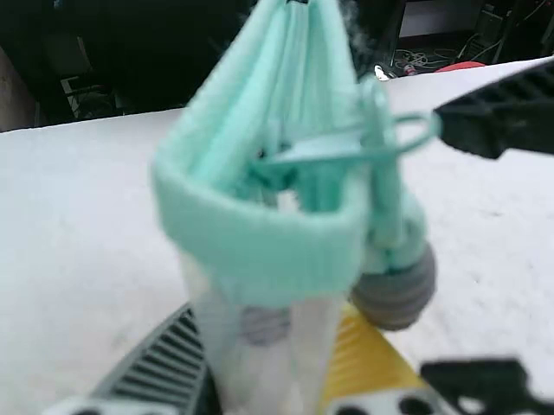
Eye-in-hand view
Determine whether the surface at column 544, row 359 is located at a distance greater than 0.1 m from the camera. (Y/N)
Y
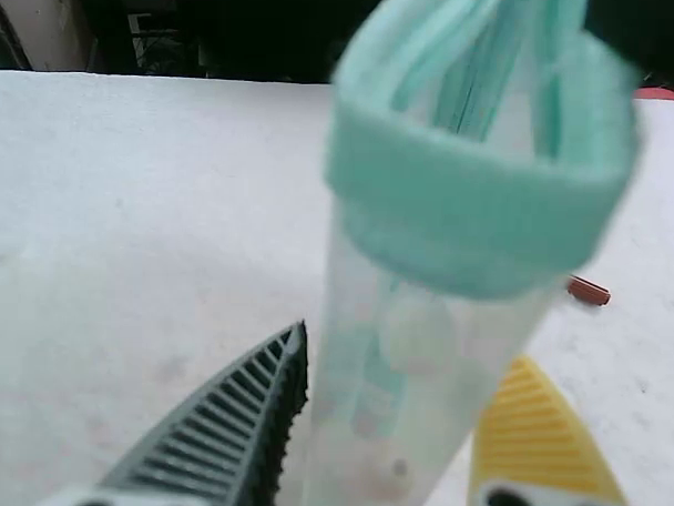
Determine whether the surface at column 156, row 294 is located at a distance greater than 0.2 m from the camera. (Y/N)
Y
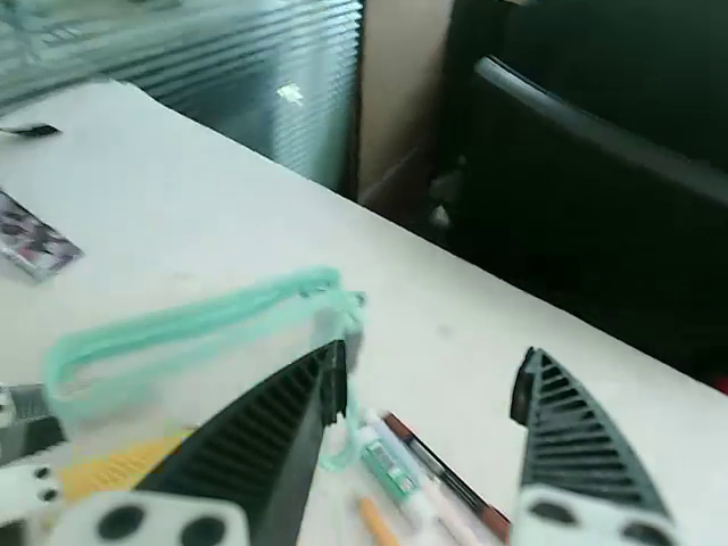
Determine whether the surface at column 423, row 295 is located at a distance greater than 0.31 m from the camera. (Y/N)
Y
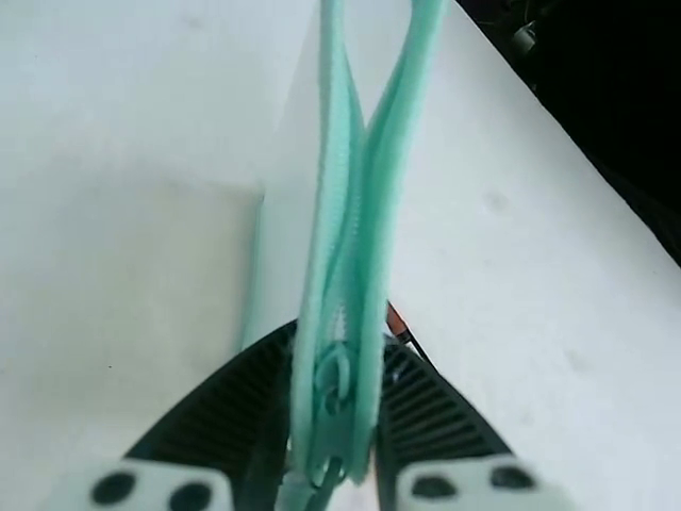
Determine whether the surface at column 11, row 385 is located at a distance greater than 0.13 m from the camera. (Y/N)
Y
